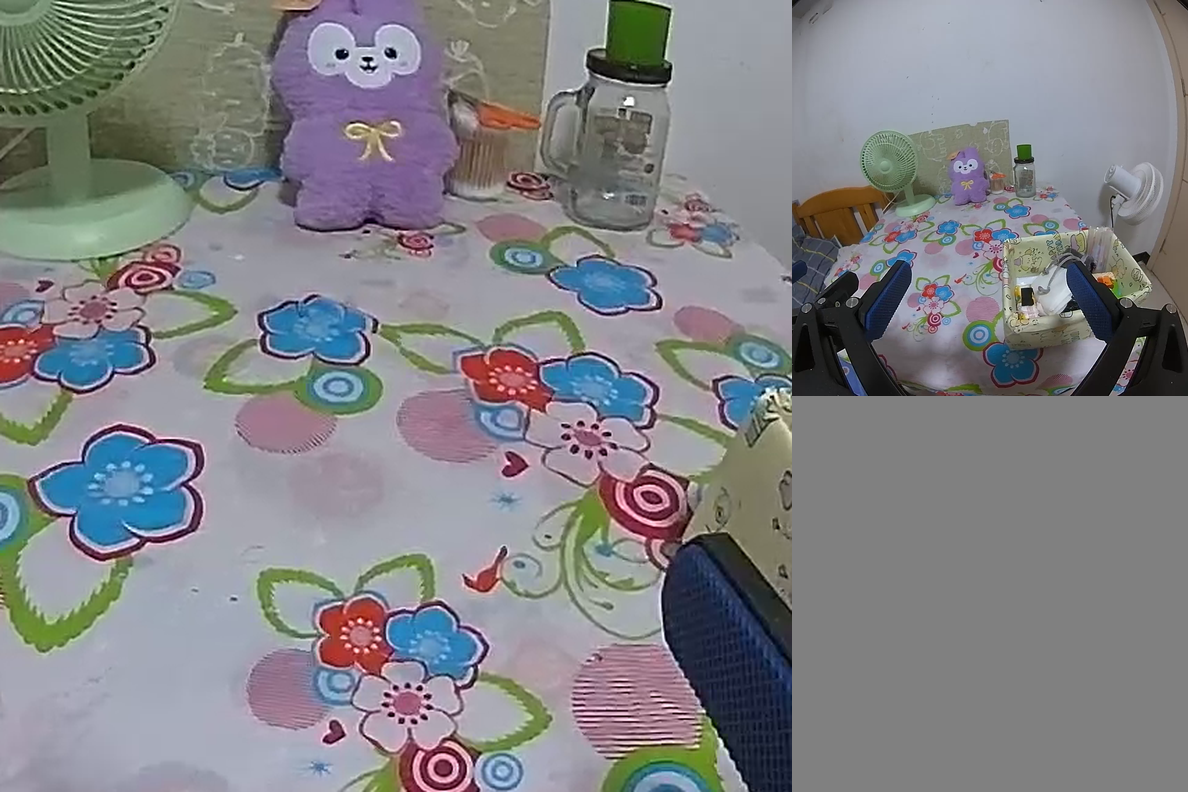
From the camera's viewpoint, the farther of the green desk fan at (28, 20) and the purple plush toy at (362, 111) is the purple plush toy.
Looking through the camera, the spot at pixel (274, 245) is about 0.63 metres away.
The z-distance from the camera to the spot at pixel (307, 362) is 0.50 metres.
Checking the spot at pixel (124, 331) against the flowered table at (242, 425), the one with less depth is the flowered table at (242, 425).
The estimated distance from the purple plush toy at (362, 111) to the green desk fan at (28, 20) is 0.27 metres.
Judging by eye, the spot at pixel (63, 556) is 0.35 metres from the camera.
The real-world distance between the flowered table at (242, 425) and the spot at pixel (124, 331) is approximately 0.12 metres.
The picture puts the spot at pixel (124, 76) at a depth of 0.52 metres.
